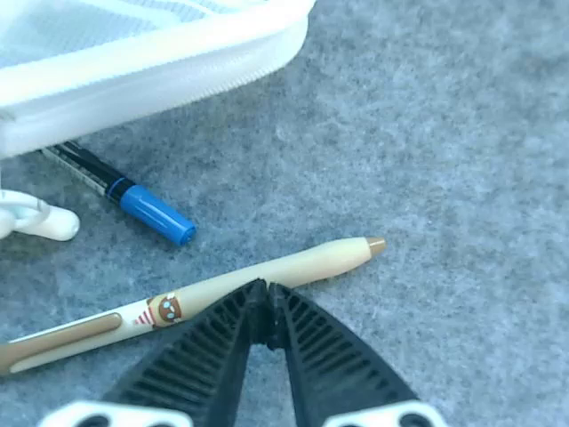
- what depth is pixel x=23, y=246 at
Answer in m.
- About 0.143 m.
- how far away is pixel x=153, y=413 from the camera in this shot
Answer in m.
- The camera is 0.074 m from pixel x=153, y=413.
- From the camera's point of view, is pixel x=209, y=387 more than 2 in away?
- Yes.
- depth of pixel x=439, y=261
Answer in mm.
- That's 132 mm.
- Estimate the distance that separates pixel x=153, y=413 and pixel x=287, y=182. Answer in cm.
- I get 8.4 cm.
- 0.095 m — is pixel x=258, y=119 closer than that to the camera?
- No.
